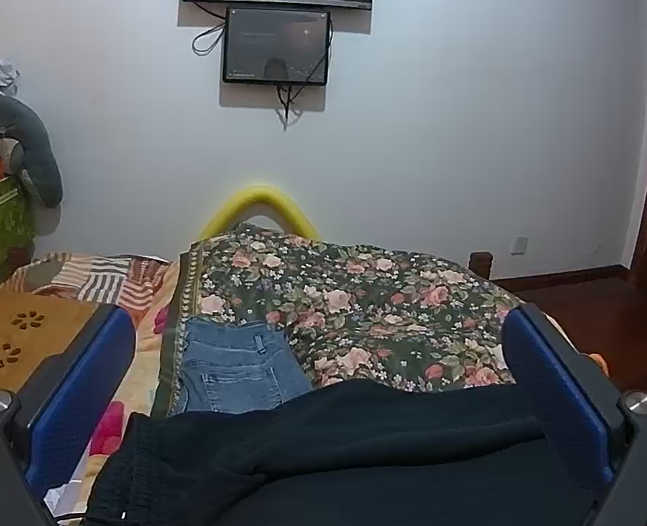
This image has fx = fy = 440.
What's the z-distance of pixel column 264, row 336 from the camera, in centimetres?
79.6 centimetres.
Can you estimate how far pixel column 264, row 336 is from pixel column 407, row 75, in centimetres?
129.0 centimetres.
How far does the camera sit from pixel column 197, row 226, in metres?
1.738 metres.
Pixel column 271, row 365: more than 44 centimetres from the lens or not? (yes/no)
Yes.
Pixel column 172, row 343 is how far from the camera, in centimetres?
75.9 centimetres.
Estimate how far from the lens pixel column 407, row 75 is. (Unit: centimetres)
162.9 centimetres.
